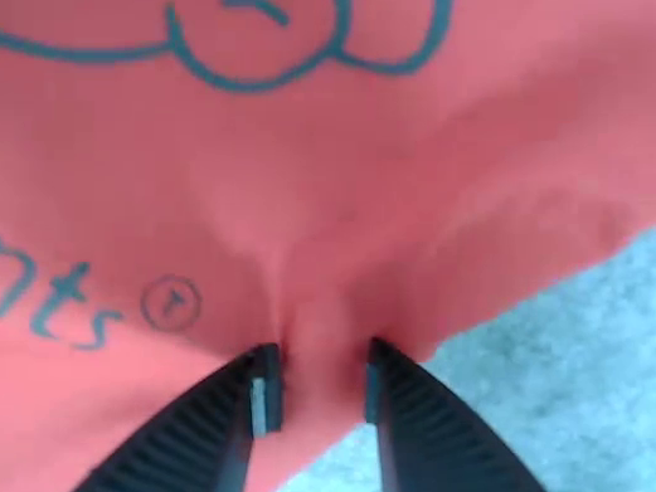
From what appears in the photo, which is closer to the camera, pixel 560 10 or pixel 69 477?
pixel 560 10

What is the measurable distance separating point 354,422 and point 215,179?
0.242 ft

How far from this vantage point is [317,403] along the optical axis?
14.1 centimetres

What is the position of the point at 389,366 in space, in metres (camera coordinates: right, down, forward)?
(0.013, 0.026, 0.121)

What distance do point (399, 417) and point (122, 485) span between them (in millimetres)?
49

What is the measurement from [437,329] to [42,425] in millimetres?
99

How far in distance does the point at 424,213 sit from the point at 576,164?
3.1 cm

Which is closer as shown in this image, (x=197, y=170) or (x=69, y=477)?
(x=197, y=170)

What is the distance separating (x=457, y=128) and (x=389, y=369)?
5.1 centimetres

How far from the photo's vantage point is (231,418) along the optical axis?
0.343 ft

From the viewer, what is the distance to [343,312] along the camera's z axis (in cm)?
13.1

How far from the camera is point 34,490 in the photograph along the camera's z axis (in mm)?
146

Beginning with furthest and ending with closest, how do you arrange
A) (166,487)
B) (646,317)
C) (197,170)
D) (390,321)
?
(646,317) → (390,321) → (197,170) → (166,487)

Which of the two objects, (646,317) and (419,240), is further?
(646,317)

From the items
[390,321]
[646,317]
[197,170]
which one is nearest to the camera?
[197,170]

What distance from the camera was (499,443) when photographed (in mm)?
94

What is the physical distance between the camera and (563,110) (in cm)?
11.2

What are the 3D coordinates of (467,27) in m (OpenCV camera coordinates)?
(0.025, -0.039, 0.102)

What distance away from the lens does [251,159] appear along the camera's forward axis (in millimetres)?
110

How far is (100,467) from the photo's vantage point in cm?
8.7

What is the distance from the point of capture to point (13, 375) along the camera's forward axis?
12.7 centimetres

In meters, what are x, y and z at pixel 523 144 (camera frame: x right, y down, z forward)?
(0.039, -0.020, 0.114)
